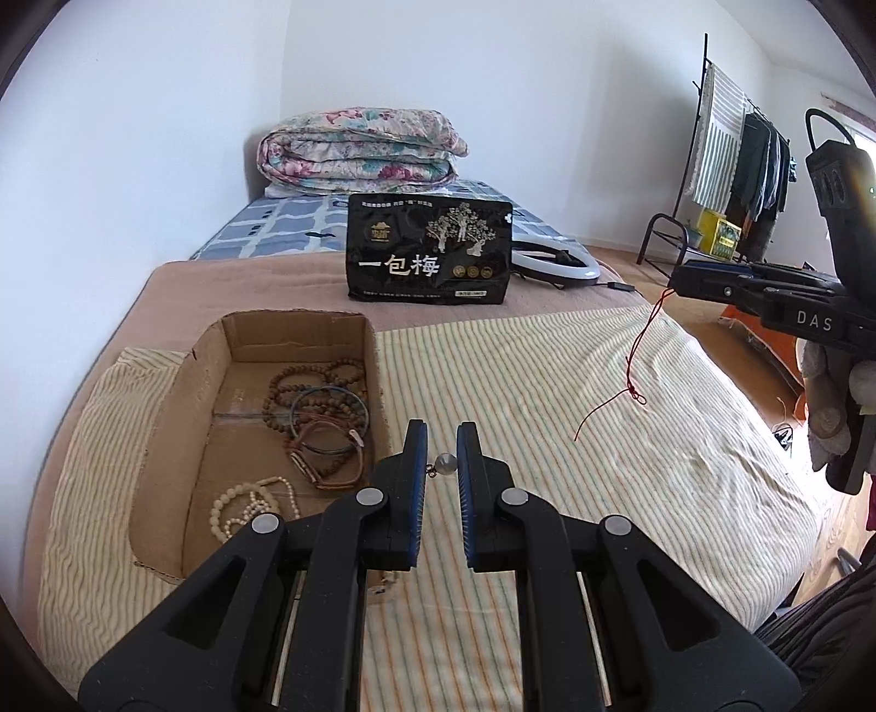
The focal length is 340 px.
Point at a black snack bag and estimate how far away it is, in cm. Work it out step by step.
Pixel: (411, 248)
Opposite edges: (346, 245), (510, 253)
Size in the image = sqrt((510 - 346)^2 + (253 - 245)^2) = 164 px
Actual size ≈ 23.2 cm
Distance = focal length * actual size / size in the image = 340 * 23.2 / 164 = 48.1 cm
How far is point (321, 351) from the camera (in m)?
0.341
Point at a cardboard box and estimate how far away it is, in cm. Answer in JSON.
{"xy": [211, 441], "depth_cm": 24.4}
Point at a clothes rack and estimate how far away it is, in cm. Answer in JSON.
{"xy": [679, 241], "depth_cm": 164.3}
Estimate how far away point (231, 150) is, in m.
0.756
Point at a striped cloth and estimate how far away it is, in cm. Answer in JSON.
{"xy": [707, 196], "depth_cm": 143.4}
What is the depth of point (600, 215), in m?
1.867
